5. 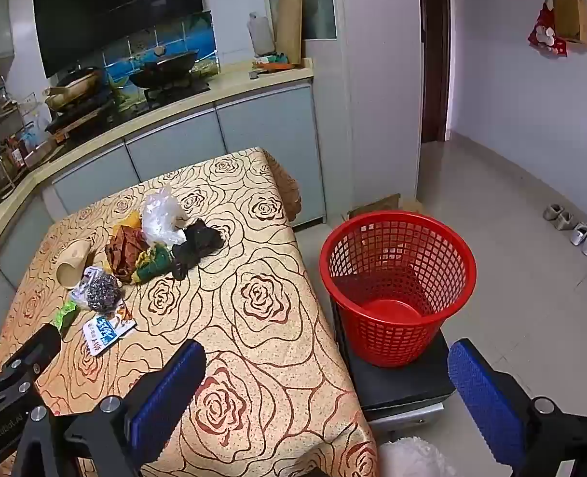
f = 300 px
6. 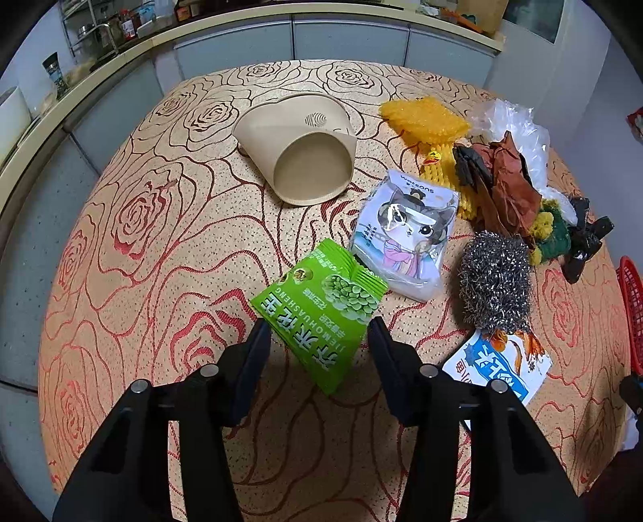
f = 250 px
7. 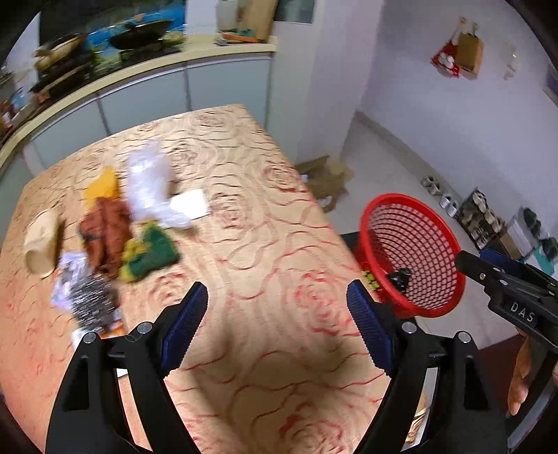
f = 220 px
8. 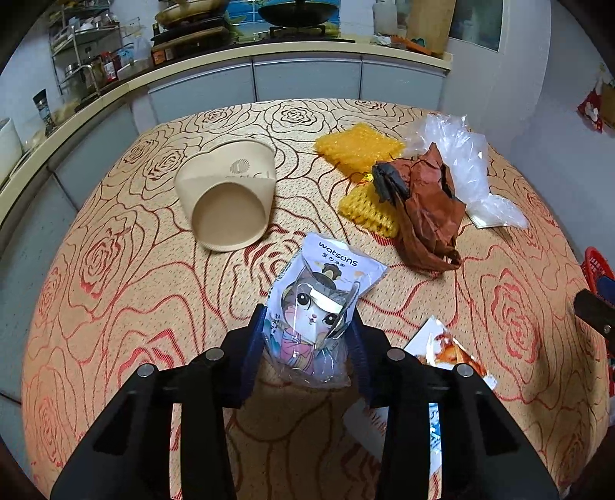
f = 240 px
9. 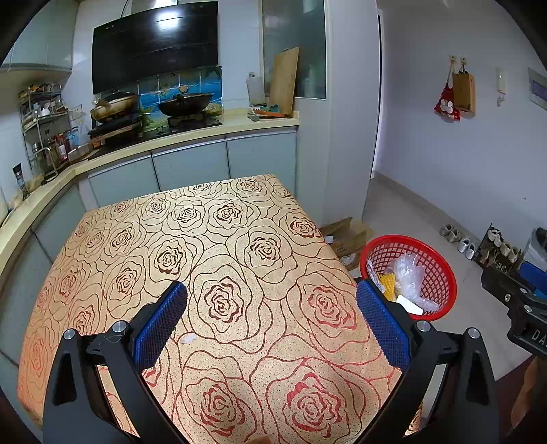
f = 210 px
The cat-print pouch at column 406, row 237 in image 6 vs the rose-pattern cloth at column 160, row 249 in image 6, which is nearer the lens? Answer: That would be the cat-print pouch.
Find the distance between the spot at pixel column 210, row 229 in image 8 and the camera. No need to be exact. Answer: About 143 millimeters from the camera.
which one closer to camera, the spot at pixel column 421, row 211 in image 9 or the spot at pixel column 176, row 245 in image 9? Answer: The nearer one is the spot at pixel column 176, row 245 in image 9.
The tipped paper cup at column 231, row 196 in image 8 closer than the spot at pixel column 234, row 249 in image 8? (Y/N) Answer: Y
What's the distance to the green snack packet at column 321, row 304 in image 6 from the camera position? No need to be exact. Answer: Approximately 113 millimeters.
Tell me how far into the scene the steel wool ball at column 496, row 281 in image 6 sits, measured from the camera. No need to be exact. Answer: Maybe 100 millimeters.
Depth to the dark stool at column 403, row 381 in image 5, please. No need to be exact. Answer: Around 407 millimeters.
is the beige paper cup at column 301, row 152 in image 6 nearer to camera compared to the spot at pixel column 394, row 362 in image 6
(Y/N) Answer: N
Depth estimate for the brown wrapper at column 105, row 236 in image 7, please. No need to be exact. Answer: That's 168 millimeters.
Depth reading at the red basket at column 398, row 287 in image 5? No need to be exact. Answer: Somewhere near 508 millimeters.
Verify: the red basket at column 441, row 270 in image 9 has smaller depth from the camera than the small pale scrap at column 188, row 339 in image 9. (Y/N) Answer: N
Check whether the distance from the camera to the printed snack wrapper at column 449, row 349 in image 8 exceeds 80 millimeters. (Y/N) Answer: Y
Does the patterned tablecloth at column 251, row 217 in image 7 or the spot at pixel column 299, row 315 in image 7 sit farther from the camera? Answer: The patterned tablecloth at column 251, row 217 in image 7, by depth.
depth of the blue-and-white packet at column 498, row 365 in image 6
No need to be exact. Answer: Depth: 107 millimeters.
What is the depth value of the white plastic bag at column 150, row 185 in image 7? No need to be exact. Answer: It's 207 millimeters away.
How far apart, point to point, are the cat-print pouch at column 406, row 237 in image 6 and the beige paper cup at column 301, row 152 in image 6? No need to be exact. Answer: roughly 73 millimeters
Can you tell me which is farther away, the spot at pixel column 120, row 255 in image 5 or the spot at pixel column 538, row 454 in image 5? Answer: The farther one is the spot at pixel column 120, row 255 in image 5.
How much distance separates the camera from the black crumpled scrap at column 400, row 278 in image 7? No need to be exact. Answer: Approximately 360 millimeters.
